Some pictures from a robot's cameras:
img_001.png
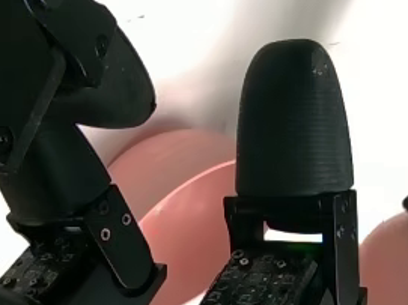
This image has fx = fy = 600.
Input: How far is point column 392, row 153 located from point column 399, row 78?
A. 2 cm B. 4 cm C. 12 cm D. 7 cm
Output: C
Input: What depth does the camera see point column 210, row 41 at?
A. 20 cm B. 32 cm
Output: B
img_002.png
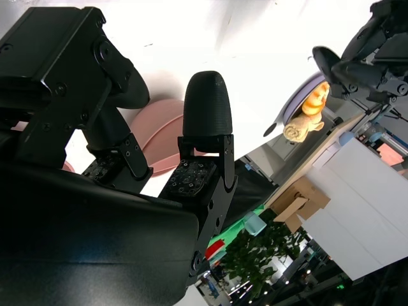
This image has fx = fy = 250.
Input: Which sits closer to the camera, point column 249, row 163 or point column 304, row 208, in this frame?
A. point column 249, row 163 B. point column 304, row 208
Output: A
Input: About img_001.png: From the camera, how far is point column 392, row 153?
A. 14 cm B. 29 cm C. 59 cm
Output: C
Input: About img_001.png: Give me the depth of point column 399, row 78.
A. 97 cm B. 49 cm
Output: B
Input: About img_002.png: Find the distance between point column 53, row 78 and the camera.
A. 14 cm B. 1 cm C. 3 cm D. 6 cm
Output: D
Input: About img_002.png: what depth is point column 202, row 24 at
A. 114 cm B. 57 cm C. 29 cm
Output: C
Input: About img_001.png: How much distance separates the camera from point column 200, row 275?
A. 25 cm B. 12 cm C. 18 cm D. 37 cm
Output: D
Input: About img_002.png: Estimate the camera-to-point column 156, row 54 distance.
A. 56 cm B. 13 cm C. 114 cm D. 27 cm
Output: D
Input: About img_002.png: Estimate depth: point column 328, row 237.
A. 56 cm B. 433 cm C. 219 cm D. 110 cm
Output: C
